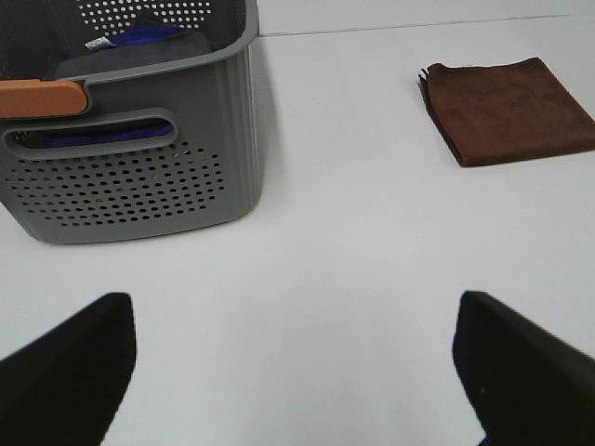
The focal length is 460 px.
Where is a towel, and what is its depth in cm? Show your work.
Pixel: (509, 110)
Opposite edges: (431, 116), (583, 107)
Span in the image = √((583 - 431)² + (116 - 107)²) = 152 px
True span ≈ 16.8 cm
Distance from the camera = focal length · true span / span in the image = 460 · 16.8 / 152 = 50.8 cm
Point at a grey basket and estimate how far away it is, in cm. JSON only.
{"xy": [139, 186], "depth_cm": 37.2}
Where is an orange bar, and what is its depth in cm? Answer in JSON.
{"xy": [42, 98], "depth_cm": 28.5}
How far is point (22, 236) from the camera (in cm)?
44.0
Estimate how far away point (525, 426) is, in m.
0.090
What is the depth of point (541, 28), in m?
0.644
